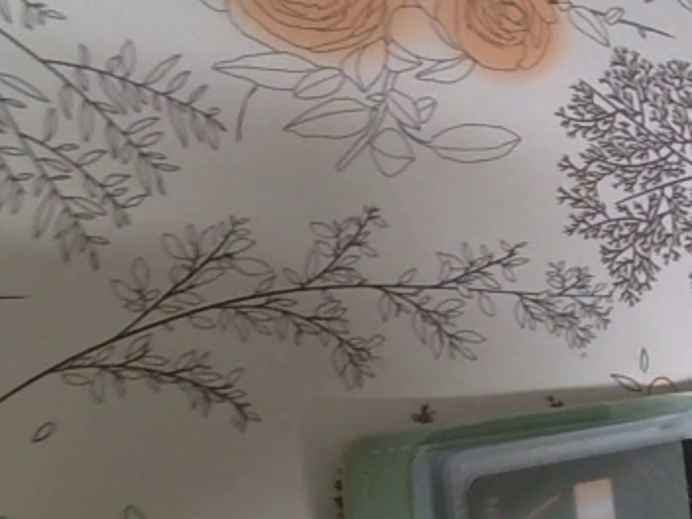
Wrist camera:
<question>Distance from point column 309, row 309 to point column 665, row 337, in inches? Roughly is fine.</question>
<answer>3 in.</answer>
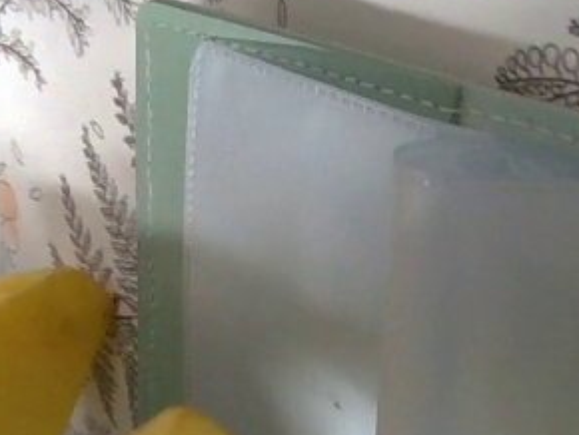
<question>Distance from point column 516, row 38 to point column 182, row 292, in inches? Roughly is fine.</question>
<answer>3 in.</answer>
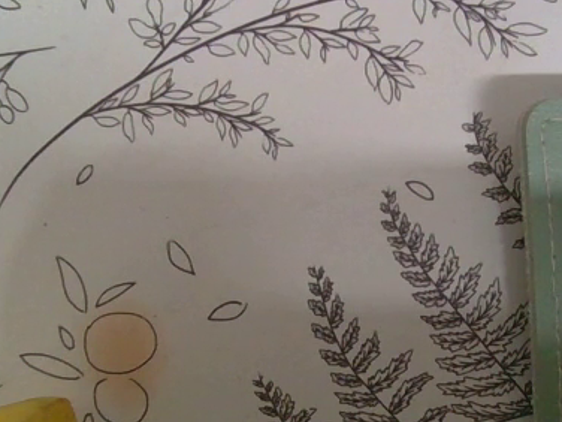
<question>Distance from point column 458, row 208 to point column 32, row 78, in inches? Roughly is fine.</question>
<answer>3 in.</answer>
